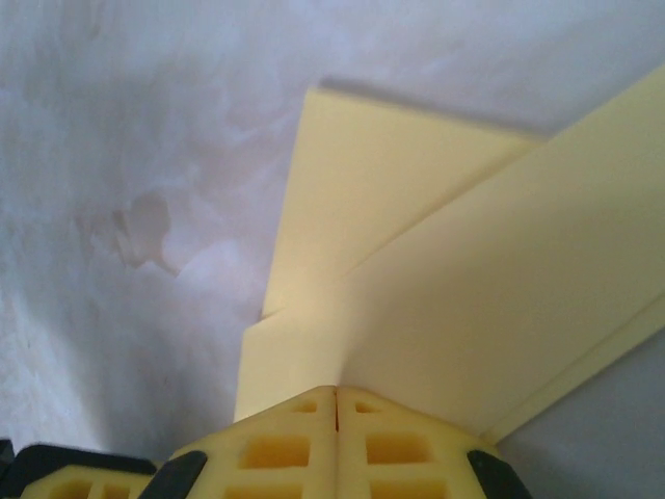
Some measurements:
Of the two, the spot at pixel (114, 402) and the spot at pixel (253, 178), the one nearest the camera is the spot at pixel (253, 178).
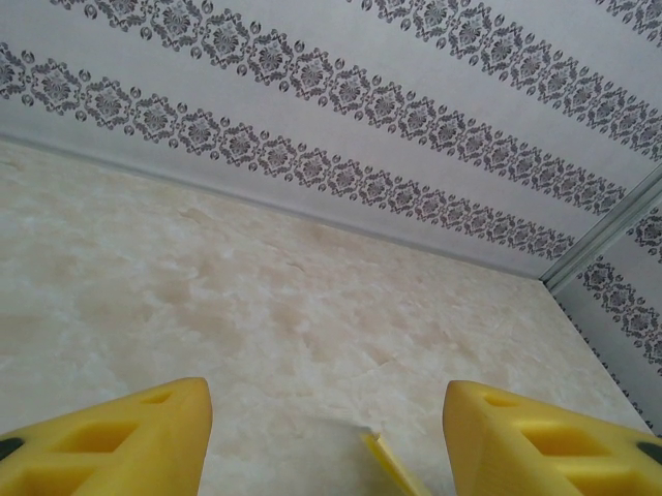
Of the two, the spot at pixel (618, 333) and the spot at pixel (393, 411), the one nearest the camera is the spot at pixel (393, 411).
